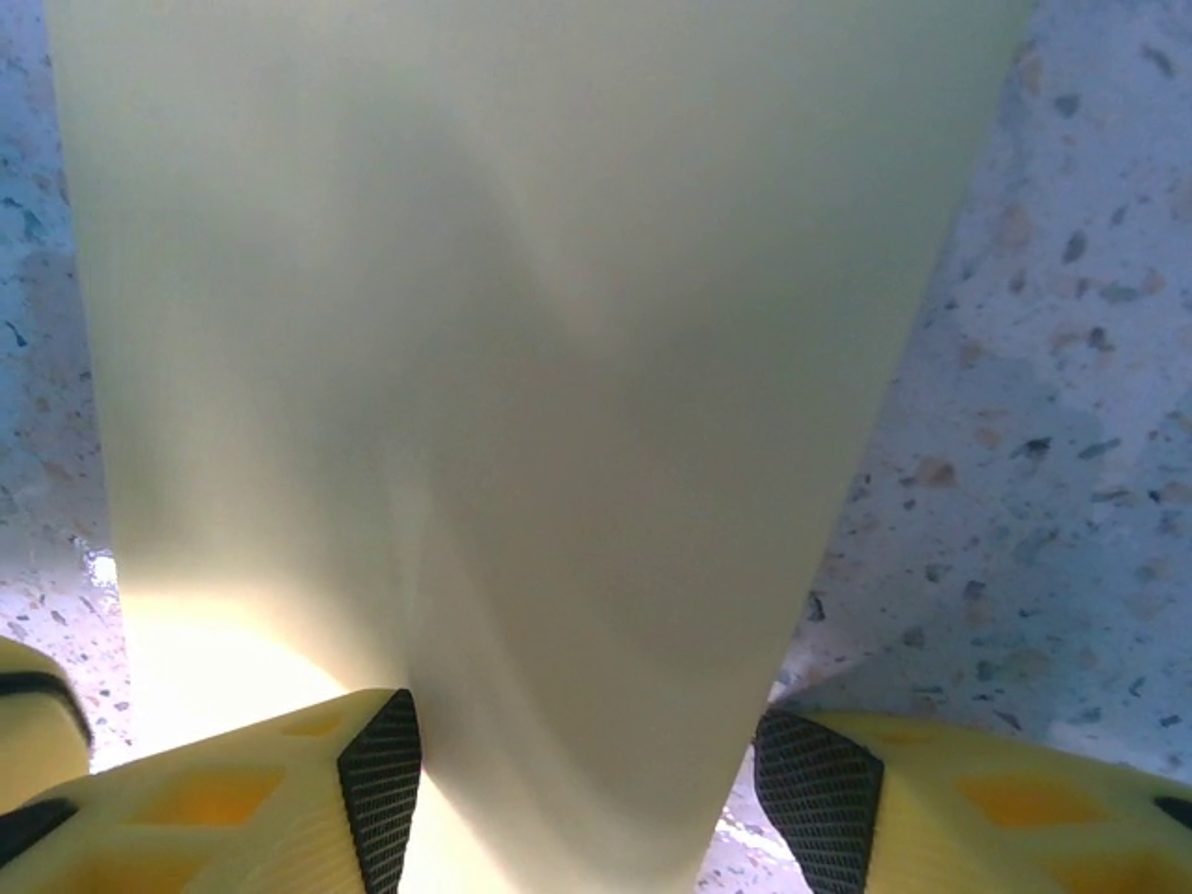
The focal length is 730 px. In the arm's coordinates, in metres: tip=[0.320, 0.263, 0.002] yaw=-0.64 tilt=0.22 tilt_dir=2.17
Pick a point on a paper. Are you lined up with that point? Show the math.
Paper: at (559, 375)
Spot straight below the gripper: (609, 725)
Error right in the image ≈ -0.004 m
Error up in the image ≈ 0.047 m
Image right, in the arm's axes = (cos(yaw), sin(yaw)) = (cos(-0.64), sin(-0.64)) = (0.802, -0.597)
Image up, in the arm's axes = (-sin(yaw), cos(yaw)) = (0.597, 0.802)
Move = error right * image right + error up * image up = -0.004 * (0.802, -0.597) + 0.047 * (0.597, 0.802) = (0.025, 0.040) m
Goal = tip + move = (0.320, 0.263) + (0.025, 0.040) = (0.345, 0.303) m
Distance to move = sqrt(0.025^2 + 0.040^2) = 0.047 m
Lined up (within 0.02 m)? 0.047 >= 0.02, so no
